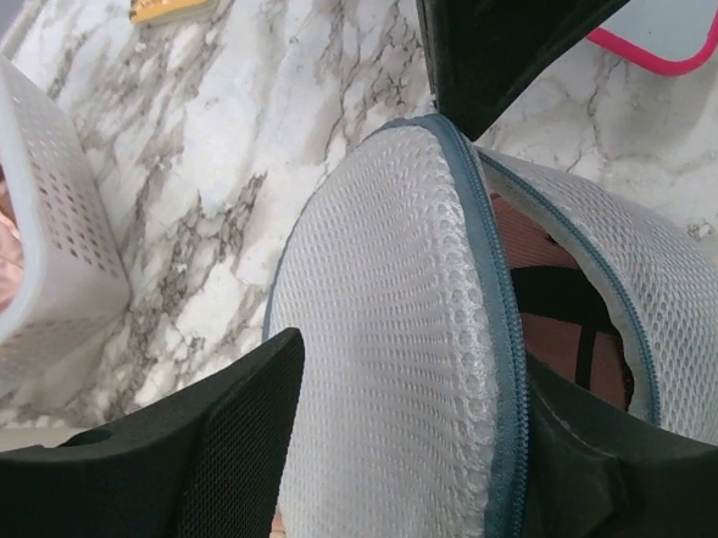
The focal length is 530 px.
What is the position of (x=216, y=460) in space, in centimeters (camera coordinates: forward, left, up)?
(8.8, 2.3, -3.1)

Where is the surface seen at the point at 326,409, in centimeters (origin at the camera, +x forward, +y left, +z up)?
(16.8, 1.0, -4.4)

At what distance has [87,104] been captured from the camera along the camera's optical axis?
18.63 inches

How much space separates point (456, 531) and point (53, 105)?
46.4cm

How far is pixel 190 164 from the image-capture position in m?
0.411

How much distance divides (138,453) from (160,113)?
41.7cm

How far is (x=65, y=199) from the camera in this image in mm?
375

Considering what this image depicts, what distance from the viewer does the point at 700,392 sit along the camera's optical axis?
15.8 centimetres

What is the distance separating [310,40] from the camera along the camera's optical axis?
1.273 ft

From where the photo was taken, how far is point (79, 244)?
1.188ft

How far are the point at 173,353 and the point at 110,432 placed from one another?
31.7 cm

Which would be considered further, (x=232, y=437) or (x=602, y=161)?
(x=602, y=161)

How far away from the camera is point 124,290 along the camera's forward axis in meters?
0.395

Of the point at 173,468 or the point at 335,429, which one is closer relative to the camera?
the point at 173,468

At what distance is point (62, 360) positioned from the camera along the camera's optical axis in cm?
42.2

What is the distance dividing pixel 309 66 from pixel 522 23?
0.951 feet

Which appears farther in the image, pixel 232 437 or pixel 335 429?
pixel 335 429

